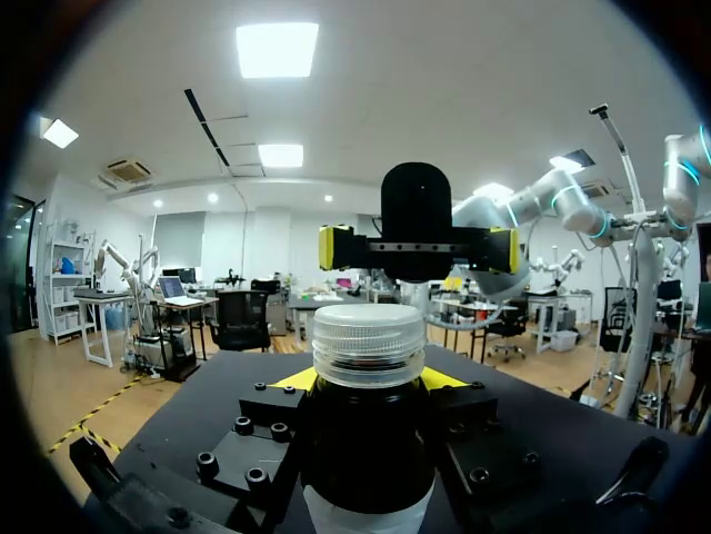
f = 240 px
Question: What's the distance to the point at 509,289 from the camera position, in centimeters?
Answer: ~32.8 centimeters

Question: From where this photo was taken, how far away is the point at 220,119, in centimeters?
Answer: ~151.2 centimeters

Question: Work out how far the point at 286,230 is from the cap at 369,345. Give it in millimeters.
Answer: ~4185 millimeters

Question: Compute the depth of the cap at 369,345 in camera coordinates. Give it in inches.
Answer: ~3.0 inches

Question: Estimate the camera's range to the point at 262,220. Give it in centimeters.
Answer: ~384.1 centimeters

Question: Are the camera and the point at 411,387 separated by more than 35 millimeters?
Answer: yes

